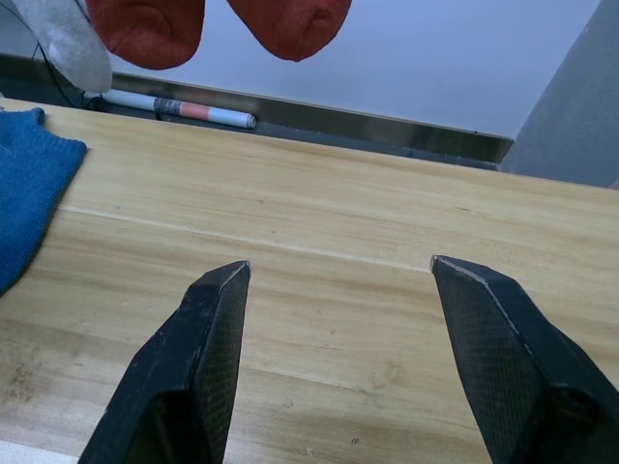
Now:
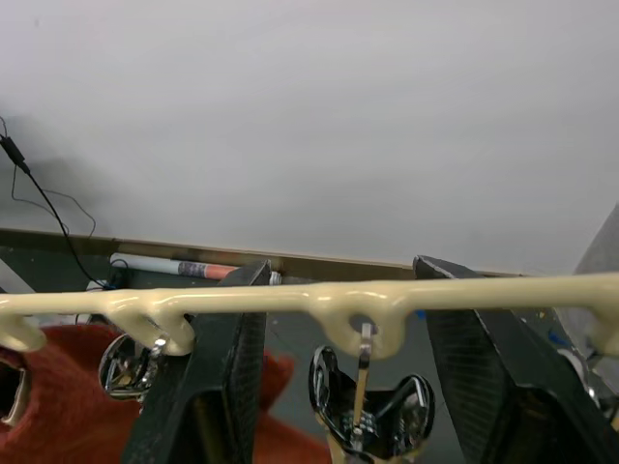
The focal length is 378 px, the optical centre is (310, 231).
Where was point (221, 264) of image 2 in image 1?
[196, 103]
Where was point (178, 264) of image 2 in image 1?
[153, 100]
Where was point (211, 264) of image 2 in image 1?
[186, 102]
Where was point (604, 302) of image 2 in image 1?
on the gripper
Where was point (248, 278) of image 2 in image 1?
on the gripper
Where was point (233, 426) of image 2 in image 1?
on the gripper
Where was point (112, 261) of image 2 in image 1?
[86, 92]
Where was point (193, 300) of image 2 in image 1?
moved
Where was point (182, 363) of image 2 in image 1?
on the gripper
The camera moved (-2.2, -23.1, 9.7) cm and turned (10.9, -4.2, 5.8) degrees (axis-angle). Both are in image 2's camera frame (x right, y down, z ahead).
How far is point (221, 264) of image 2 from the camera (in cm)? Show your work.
Same point in image 1: (196, 103)
Lens distortion: small
Corrected for the turn = (196, 103) rotated by (-10.9, 4.2, -5.8) degrees = (222, 191)
Disparity in y = 191 - 264 = -73 px
Pixels from centre = 191 - 231 = -40 px
Depth = (focal length · move down - pixels from centre · move ahead) / disparity = (378 · (-23.1) - (-40) · 9.7) / (-73) = (-8731.8 - (-388)) / (-73) = -8343.8 / (-73) = 114.3 cm
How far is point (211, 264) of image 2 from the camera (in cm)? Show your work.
Same point in image 1: (186, 102)
Lens distortion: small
Corrected for the turn = (186, 102) rotated by (-10.9, 4.2, -5.8) degrees = (212, 191)
Disparity in y = 191 - 264 = -73 px
Pixels from centre = 191 - 231 = -40 px
Depth = (focal length · move down - pixels from centre · move ahead) / disparity = (378 · (-23.1) - (-40) · 9.7) / (-73) = (-8731.8 - (-388)) / (-73) = -8343.8 / (-73) = 114.3 cm
